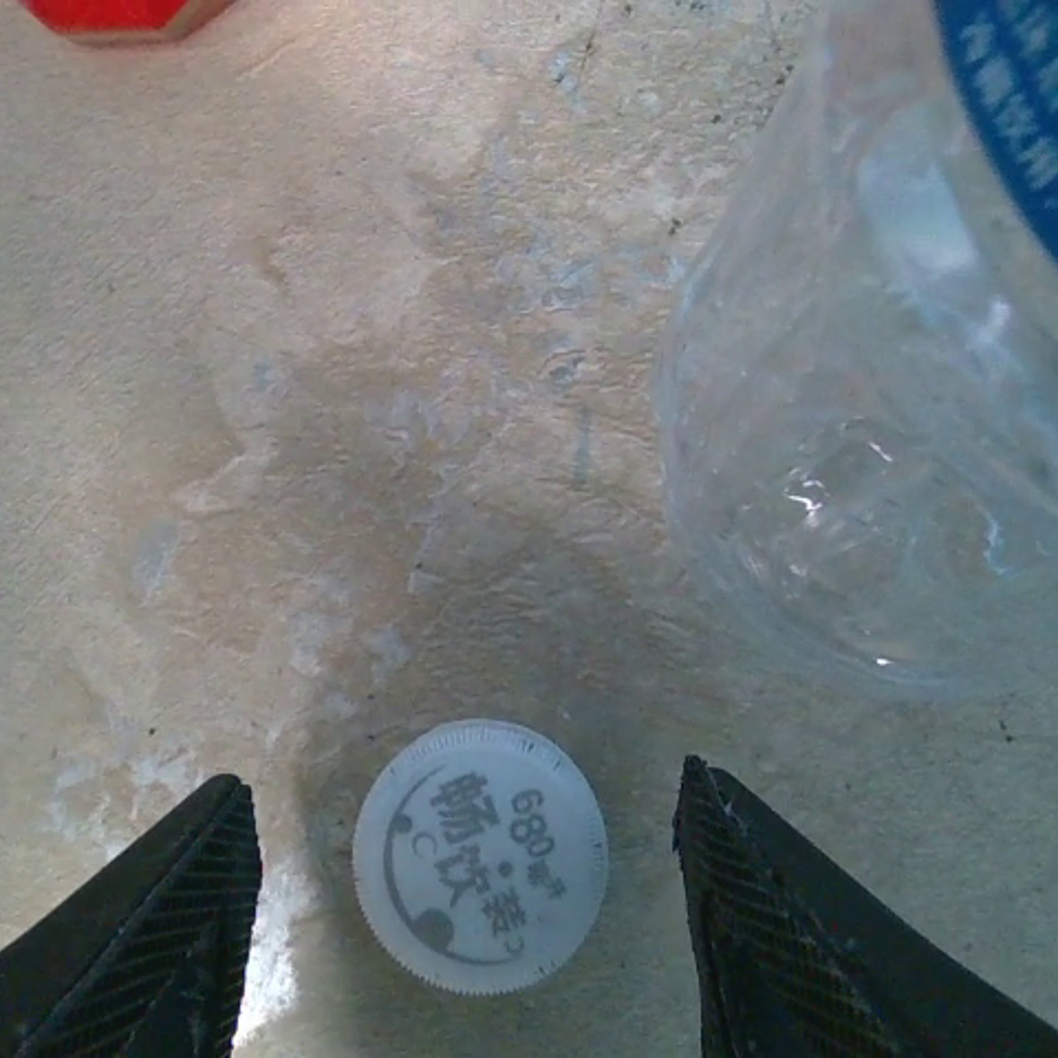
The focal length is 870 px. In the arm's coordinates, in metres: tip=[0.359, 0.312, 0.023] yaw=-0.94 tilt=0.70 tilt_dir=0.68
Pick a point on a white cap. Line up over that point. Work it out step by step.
White cap: at (479, 856)
Where the gripper would land: (467, 818)
Offset right in the image ≈ 0.002 m
Offset up in the image ≈ -0.004 m
Image right, in the arm's axes = (cos(yaw), sin(yaw)) = (cos(-0.94), sin(-0.94)) = (0.590, -0.808)
Image up, in the arm's axes = (-sin(yaw), cos(yaw)) = (0.808, 0.590)
Move = offset right × image right + offset up × image up = 0.002 × (0.590, -0.808) + (-0.004) × (0.808, 0.590) = (-0.002, -0.004) m
Target = tip + move = (0.359, 0.312) + (-0.002, -0.004) = (0.357, 0.308) m
Distance to move = √((-0.002)² + (-0.004)²) = 0.004 m
Lined up before the move (within 0.02 m)? 0.004 < 0.02, so yes
